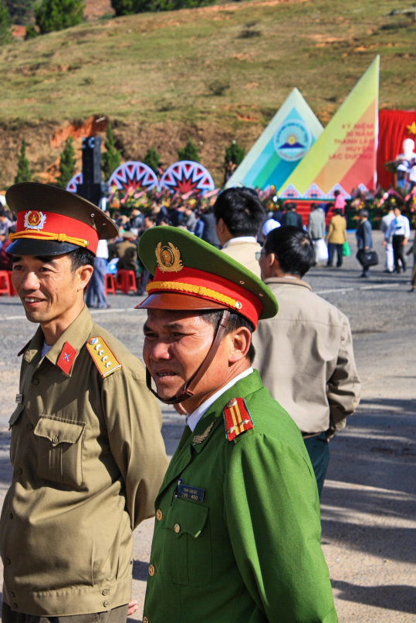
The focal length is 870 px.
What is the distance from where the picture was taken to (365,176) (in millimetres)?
29922

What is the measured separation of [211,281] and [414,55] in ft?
214

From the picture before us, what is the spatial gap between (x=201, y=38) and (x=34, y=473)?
7613 centimetres

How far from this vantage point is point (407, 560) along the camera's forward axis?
469cm

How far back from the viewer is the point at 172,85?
6479cm

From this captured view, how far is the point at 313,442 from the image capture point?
12.4 ft

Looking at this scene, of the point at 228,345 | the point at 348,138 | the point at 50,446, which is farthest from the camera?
the point at 348,138

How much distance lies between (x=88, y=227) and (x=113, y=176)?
26874 mm

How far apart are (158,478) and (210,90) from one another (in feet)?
205

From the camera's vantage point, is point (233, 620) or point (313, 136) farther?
point (313, 136)

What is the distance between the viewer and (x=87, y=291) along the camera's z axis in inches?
607

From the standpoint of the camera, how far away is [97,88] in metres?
65.6

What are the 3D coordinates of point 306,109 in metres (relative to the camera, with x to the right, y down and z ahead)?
(3.54, -7.32, 31.31)

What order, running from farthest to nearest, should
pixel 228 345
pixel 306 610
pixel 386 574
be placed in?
pixel 386 574, pixel 228 345, pixel 306 610

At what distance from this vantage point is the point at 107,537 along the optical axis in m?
2.45

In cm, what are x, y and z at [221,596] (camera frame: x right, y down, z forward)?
(3, 55, 169)

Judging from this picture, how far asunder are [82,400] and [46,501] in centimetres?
29

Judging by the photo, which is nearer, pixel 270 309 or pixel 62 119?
pixel 270 309

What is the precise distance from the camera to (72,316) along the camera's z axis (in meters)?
2.73

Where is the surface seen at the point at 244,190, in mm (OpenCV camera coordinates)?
(192, -643, 4595)

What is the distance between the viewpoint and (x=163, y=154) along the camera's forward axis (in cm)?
5606

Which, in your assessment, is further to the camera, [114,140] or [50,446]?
[114,140]

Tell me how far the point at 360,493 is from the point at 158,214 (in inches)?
590
